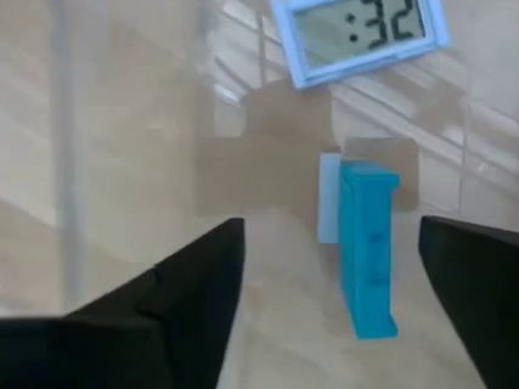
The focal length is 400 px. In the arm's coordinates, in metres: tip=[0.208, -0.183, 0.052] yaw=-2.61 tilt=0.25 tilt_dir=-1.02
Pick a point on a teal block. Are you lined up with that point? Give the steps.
Teal block: at (366, 247)
Spot straight below the gripper: (324, 192)
Offset right in the picture: about 0.013 m
Offset up in the picture: about -0.013 m
Picture right, in the arm's axes = (cos(yaw), sin(yaw)) = (cos(-2.61), sin(-2.61)) = (-0.862, -0.507)
Picture up, in the arm's axes = (-sin(yaw), cos(yaw)) = (0.507, -0.862)
Move = offset right * picture right + offset up * picture up = 0.013 * (-0.862, -0.507) + (-0.013) * (0.507, -0.862) = (-0.018, 0.005) m
New position = tip + move = (0.208, -0.183) + (-0.018, 0.005) = (0.190, -0.178) m
Distance to move = sqrt((-0.018)^2 + 0.005^2) = 0.019 m
Lined up (within 0.02 m)? 0.019 < 0.02, so yes
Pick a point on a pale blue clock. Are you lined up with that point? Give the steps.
Pale blue clock: at (365, 21)
Spot straight below the gripper: (324, 192)
Offset right in the picture: about 0.015 m
Offset up in the picture: about 0.070 m
Picture right, in the arm's axes = (cos(yaw), sin(yaw)) = (cos(-2.61), sin(-2.61)) = (-0.862, -0.507)
Picture up, in the arm's axes = (-sin(yaw), cos(yaw)) = (0.507, -0.862)
Move = offset right * picture right + offset up * picture up = 0.015 * (-0.862, -0.507) + 0.070 * (0.507, -0.862) = (0.023, -0.068) m
New position = tip + move = (0.208, -0.183) + (0.023, -0.068) = (0.231, -0.251) m
Distance to move = sqrt(0.023^2 + (-0.068)^2) = 0.072 m
Lined up (within 0.02 m)? 0.072 >= 0.02, so no
